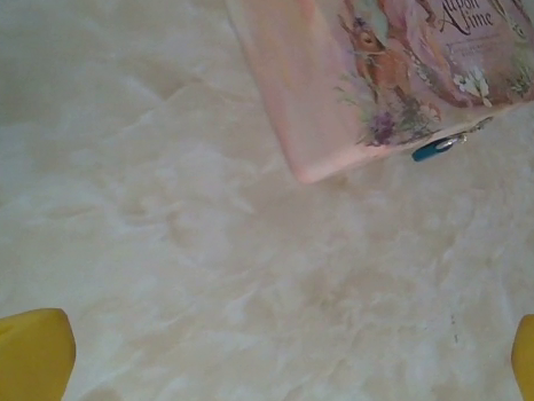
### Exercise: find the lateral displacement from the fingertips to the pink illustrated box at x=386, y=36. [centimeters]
Maybe 5.9 cm to the right.

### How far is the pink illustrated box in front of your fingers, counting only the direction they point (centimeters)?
22.3 cm.

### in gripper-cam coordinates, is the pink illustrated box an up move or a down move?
Should be up.

